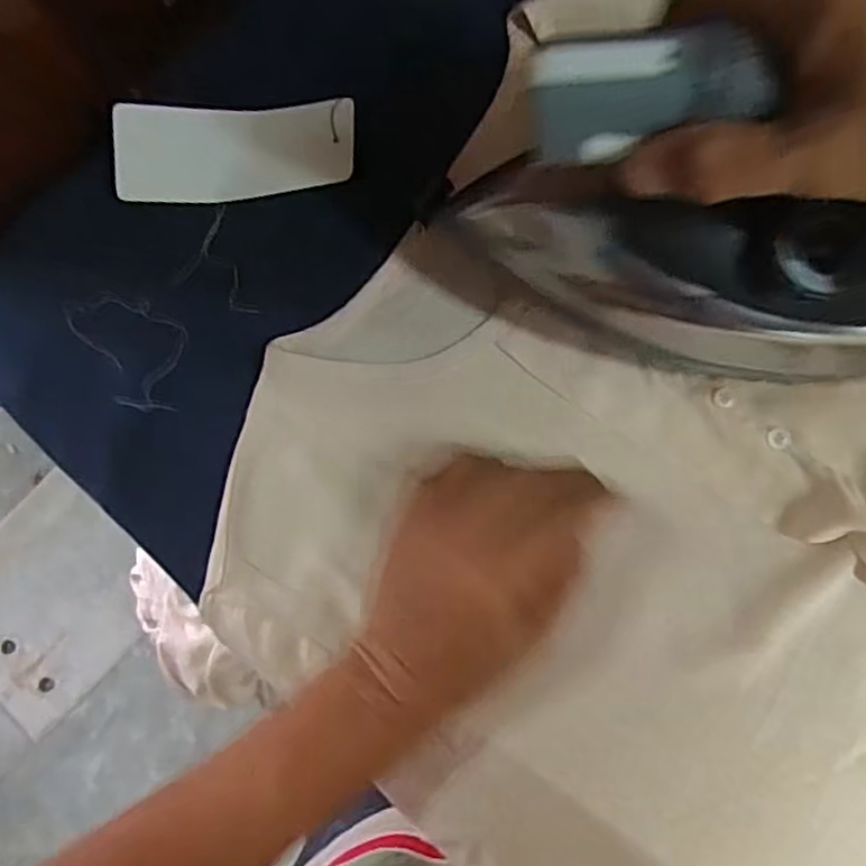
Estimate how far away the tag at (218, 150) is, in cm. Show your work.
Edge pixels: (114, 155), (354, 149)
Actual size ≈ 11.9 cm
Apparent size = √((354 - 114)² + (155 - 149)²) = 240 px
Focal length ≈ 750 px
Depth = focal length · actual size / apparent size = 750 · 11.9 / 240 = 37.2 cm
